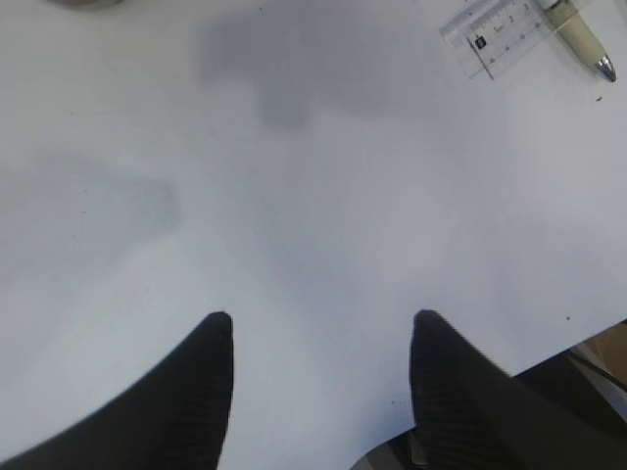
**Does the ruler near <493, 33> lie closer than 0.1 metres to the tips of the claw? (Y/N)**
N

